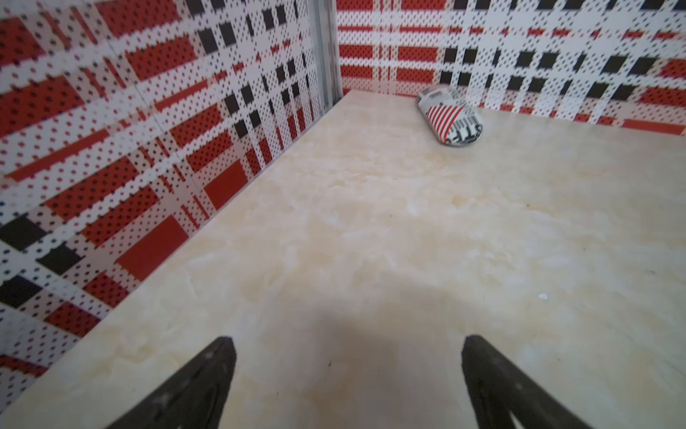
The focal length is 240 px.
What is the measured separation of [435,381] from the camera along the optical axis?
0.16 metres

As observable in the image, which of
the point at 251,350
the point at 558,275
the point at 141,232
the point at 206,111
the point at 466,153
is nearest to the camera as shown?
the point at 251,350

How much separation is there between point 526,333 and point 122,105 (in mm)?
382

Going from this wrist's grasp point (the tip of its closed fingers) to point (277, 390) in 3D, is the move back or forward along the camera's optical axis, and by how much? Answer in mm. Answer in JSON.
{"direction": "forward", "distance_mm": 65}

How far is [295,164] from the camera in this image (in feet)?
1.09

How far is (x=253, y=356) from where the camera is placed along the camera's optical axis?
0.17 metres

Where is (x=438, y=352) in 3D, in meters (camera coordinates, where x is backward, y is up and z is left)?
(-0.170, -0.092, -0.065)

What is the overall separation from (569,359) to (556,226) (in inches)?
4.80

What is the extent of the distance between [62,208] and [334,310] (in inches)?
9.54

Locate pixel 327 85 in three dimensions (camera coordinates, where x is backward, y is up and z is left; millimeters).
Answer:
(-500, 246, 39)

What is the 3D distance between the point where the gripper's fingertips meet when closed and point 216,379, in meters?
0.05

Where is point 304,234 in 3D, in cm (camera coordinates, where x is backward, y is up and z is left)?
(-24.8, -2.1, 4.3)

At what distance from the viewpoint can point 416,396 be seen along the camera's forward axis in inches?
6.06

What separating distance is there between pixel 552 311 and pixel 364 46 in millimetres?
460

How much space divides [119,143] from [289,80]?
0.884 feet

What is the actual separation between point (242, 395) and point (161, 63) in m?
0.29

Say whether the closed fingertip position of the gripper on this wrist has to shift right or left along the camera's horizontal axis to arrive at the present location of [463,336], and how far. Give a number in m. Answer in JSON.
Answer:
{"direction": "right", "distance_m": 0.085}

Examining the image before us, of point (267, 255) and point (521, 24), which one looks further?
point (521, 24)

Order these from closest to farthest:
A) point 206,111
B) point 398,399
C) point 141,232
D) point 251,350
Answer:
point 398,399 < point 251,350 < point 141,232 < point 206,111

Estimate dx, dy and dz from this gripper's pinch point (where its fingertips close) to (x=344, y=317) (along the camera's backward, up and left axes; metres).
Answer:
(-0.094, -0.027, 0.002)

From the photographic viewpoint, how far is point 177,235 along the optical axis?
29.5cm

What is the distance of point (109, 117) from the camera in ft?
0.71

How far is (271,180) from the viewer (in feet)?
1.03

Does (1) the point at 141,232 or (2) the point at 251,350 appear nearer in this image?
(2) the point at 251,350

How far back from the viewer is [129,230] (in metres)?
0.25

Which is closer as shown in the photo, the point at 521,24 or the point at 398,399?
the point at 398,399

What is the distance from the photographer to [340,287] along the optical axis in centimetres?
20.7
